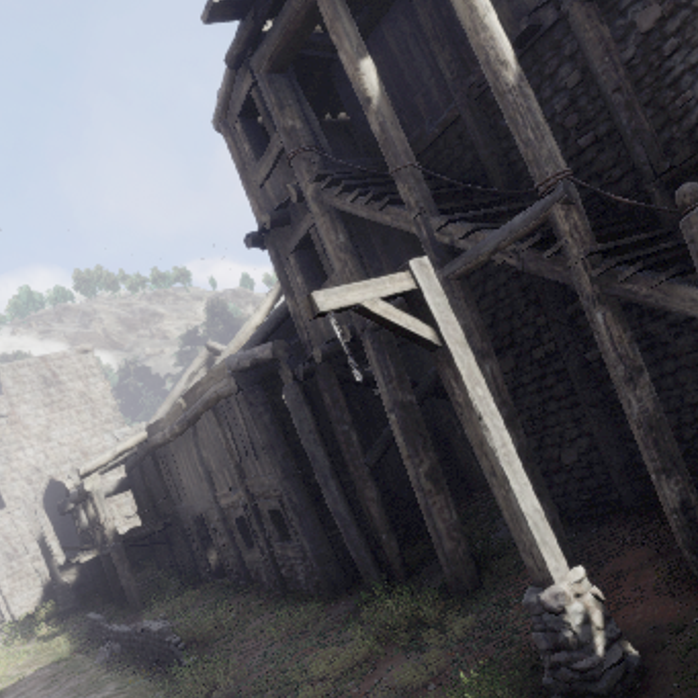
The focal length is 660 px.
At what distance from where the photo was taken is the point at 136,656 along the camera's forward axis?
16622 mm

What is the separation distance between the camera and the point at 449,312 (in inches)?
264

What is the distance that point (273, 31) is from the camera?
11703 millimetres

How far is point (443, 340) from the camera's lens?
655 centimetres

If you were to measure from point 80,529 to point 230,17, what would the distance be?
20705 millimetres

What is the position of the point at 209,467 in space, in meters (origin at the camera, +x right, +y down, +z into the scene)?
(-3.76, 3.43, 19.32)

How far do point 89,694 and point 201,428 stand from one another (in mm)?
7026

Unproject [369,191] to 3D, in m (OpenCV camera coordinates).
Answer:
(0.42, -2.53, 10.98)

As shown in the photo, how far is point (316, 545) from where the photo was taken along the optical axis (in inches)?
582

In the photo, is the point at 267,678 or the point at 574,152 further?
the point at 267,678

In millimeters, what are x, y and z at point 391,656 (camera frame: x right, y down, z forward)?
(684, 4693, 9692)

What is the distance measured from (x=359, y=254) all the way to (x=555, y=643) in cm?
764

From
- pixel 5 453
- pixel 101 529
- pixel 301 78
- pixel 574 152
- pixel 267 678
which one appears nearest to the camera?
pixel 574 152

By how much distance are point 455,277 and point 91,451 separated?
2901 cm

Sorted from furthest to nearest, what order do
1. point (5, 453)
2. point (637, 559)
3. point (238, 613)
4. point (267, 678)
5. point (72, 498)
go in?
point (5, 453), point (72, 498), point (238, 613), point (267, 678), point (637, 559)

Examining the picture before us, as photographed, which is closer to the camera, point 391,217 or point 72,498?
point 391,217

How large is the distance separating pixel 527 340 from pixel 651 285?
469 cm

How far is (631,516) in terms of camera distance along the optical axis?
33.3ft

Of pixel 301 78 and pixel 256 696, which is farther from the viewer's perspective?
pixel 301 78

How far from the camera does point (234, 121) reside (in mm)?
13899

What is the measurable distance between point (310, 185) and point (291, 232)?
149 cm

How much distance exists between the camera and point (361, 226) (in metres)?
12.3

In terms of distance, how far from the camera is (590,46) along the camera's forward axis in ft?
30.4
